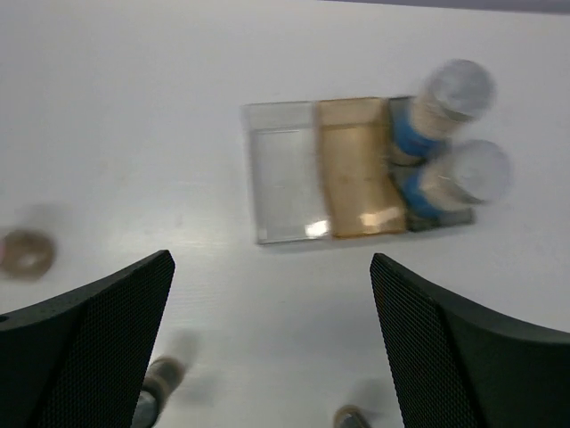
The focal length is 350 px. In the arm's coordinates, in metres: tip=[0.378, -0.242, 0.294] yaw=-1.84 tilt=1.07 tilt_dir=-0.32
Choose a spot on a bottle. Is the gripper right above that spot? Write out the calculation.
Bottle: pixel (458, 94)
Going straight down, the gripper lands at: (260, 273)
Offset right in the image ≈ 0.174 m
Offset up in the image ≈ 0.160 m
Image right, in the arm's axes = (cos(yaw), sin(yaw)) = (cos(-1.84), sin(-1.84)) = (-0.266, -0.964)
Image up, in the arm's axes = (-sin(yaw), cos(yaw)) = (0.964, -0.266)
Move = offset right · image right + offset up · image up = 0.174 · (-0.266, -0.964) + 0.160 · (0.964, -0.266) = (0.108, -0.210) m
New position = tip + move = (0.378, -0.242) + (0.108, -0.210) = (0.486, -0.452) m
Distance to move = √(0.108² + (-0.210)²) = 0.236 m
Lined up (within 0.02 m)? 0.236 ≥ 0.02, so no
